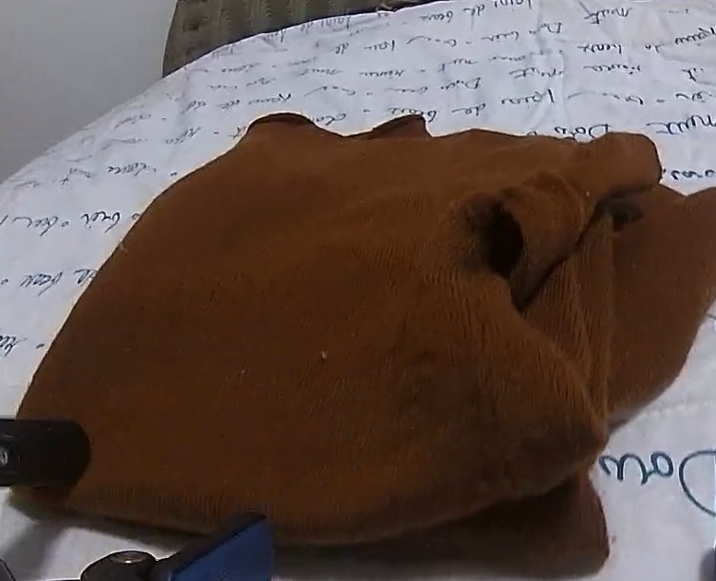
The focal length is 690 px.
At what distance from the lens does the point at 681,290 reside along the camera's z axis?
0.196 m

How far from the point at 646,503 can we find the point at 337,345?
95 mm

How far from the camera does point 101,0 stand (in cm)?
116.8

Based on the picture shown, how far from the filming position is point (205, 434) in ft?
0.583

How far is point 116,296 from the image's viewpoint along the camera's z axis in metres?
0.228

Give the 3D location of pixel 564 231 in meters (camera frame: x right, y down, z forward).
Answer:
(0.055, -0.017, 0.180)

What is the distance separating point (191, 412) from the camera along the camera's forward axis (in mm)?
185

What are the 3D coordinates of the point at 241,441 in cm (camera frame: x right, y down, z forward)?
(-3.1, 3.8, 17.3)

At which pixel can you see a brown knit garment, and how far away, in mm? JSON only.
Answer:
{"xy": [340, 334], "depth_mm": 199}

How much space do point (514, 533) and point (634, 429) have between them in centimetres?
5.6

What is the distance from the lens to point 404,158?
1.014 feet

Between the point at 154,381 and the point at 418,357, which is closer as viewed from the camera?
the point at 418,357

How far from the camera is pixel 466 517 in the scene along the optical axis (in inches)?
5.73

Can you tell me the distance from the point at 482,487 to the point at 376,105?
1.332ft

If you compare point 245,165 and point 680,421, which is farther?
point 245,165

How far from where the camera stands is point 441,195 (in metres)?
0.232

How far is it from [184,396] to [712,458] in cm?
14.5
